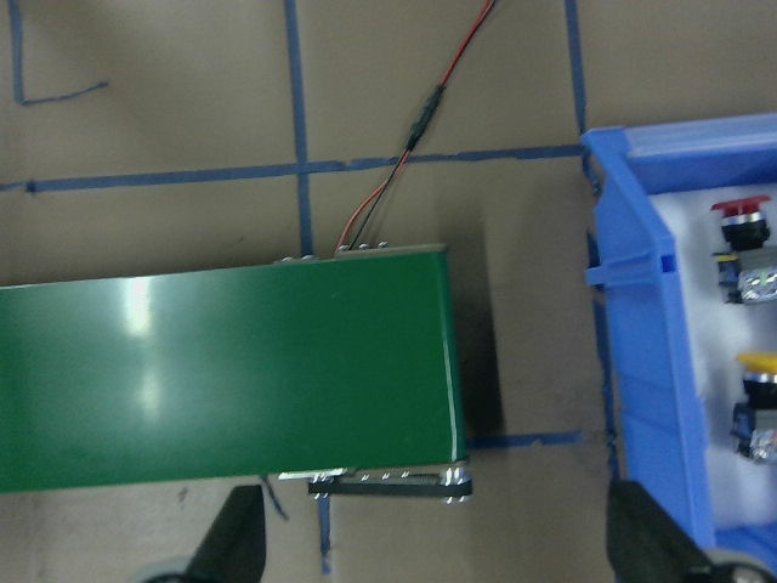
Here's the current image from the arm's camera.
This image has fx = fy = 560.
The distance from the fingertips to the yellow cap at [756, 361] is 34.9cm.
